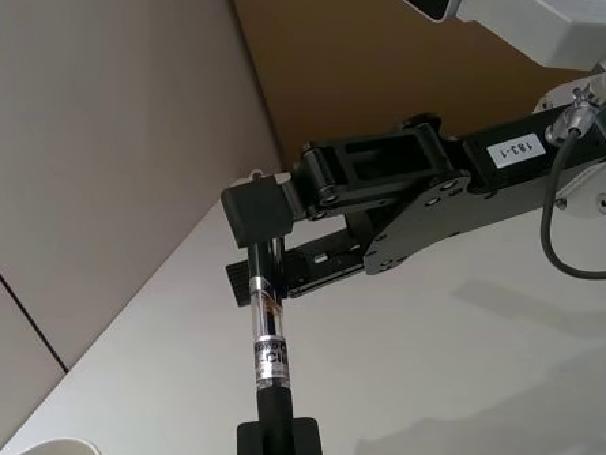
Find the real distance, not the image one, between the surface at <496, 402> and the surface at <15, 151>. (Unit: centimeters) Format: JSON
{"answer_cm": 48.7}
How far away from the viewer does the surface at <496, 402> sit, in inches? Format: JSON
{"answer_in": 16.0}
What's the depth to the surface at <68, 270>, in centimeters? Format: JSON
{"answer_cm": 56.2}
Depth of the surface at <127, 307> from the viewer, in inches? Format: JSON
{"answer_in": 24.7}
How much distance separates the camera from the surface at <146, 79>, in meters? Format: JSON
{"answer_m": 0.684}
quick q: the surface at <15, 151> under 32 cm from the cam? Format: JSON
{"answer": false}
